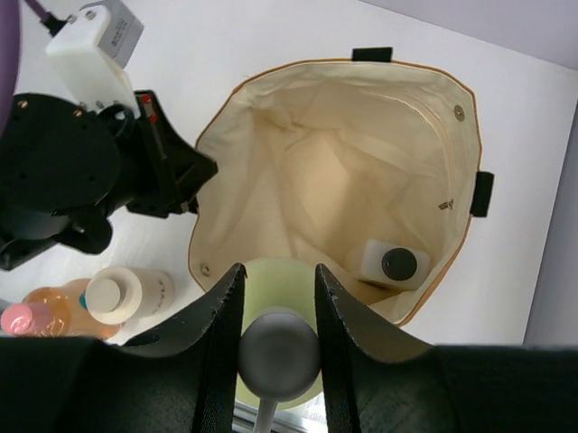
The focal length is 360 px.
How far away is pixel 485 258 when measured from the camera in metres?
0.556

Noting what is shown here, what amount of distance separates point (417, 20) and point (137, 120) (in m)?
0.591

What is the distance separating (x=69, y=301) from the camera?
39.2cm

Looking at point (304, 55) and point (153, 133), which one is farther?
point (304, 55)

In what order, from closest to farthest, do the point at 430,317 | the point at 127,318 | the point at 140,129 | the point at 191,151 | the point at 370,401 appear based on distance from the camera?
the point at 370,401 < the point at 140,129 < the point at 191,151 < the point at 127,318 < the point at 430,317

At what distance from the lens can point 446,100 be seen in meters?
0.314

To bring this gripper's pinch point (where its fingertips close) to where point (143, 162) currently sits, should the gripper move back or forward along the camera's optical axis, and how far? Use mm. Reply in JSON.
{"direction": "forward", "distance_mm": 116}

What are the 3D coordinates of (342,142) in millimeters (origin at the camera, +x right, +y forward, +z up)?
(82, 536, 116)

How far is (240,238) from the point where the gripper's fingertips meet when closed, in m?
0.269

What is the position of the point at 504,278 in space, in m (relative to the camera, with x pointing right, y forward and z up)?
(0.338, 0.550, -0.092)

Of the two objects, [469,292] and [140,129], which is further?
[469,292]

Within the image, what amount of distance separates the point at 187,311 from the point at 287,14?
66.9 centimetres

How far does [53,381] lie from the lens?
0.032 m

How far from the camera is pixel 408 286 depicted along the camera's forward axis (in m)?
0.383

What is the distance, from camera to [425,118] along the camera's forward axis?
0.349 meters

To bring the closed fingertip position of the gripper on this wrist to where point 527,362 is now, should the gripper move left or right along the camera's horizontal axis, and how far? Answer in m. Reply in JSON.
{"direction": "right", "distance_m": 0.026}

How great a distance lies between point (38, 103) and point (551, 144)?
0.711 metres

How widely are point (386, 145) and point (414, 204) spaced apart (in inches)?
3.28

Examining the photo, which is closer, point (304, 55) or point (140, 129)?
point (140, 129)

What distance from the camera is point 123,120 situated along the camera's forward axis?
0.245 m

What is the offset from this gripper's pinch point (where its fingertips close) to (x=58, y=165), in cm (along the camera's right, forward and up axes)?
(-10.1, 1.0, 4.5)

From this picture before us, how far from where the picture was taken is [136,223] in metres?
0.562

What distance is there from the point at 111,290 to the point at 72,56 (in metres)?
0.265

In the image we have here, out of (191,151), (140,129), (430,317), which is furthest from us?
(430,317)

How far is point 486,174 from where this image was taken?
0.874 feet

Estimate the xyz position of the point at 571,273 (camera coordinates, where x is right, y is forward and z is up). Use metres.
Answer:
(0.429, 0.531, -0.083)
